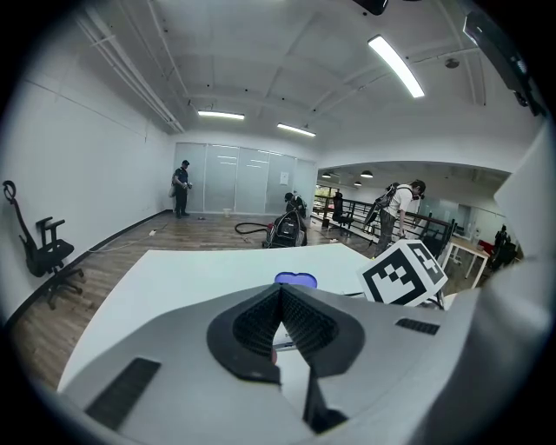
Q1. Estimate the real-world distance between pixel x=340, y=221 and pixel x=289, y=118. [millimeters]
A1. 3570 mm

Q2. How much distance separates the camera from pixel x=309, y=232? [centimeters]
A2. 329.8 cm

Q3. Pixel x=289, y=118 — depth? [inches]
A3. 140.9 in

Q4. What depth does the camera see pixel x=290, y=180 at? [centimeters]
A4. 462.3 cm

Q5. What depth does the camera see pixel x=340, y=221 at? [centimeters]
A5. 329.1 cm

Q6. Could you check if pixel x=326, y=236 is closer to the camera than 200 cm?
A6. no

